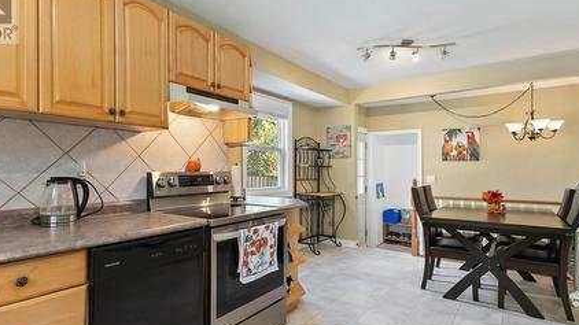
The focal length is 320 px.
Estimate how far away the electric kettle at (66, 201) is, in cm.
167.2
